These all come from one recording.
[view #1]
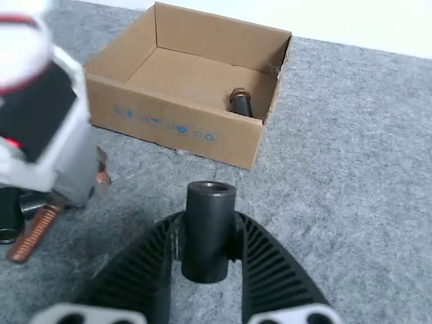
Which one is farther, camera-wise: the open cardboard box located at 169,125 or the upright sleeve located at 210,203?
open cardboard box

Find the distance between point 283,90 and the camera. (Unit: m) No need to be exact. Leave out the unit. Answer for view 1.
0.33

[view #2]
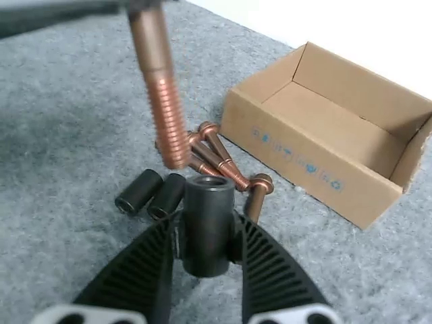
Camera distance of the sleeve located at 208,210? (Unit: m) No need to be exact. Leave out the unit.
0.11

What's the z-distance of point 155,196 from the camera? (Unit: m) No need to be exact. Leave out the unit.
0.22

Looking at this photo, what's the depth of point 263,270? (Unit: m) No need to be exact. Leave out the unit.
0.09

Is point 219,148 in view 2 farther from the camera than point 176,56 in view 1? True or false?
False.

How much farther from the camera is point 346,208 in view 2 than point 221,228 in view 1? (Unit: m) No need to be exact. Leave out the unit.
0.13

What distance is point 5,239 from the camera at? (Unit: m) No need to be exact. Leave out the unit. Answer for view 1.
0.19

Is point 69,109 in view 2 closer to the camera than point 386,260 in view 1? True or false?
False.

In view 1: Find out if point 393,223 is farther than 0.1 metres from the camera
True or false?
True.

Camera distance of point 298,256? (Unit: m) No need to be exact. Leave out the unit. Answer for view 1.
0.20

